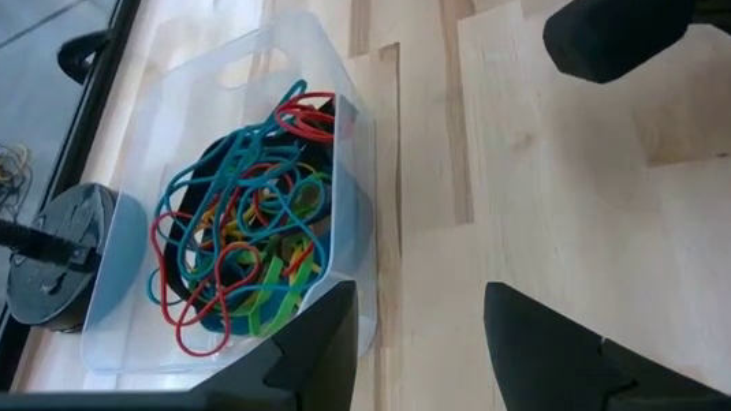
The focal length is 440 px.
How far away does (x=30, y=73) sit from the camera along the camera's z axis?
122.98 inches

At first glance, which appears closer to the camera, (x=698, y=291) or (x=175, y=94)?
(x=698, y=291)

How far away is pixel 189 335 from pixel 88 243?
0.127 metres

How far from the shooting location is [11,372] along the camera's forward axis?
0.381m

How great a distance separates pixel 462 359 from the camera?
0.214m

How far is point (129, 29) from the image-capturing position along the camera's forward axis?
1.823 ft

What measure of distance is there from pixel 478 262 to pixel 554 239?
39 millimetres

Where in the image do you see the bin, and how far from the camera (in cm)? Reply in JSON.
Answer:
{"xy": [288, 43], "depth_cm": 39.3}

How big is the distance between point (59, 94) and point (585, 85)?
3.280 m

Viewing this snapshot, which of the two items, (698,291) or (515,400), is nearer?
(515,400)

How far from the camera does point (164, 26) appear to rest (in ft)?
1.704

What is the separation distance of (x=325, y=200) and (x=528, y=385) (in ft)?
0.612

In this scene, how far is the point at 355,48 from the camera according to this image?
0.349 m

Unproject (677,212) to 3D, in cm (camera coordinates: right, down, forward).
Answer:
(14.3, 0.3, 19.6)

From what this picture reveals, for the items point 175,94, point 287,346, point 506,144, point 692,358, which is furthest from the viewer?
point 175,94

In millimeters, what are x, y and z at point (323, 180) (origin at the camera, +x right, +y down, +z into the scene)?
(-24, -14, 260)

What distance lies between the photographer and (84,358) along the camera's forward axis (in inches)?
13.69

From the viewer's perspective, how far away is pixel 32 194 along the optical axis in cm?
241.7
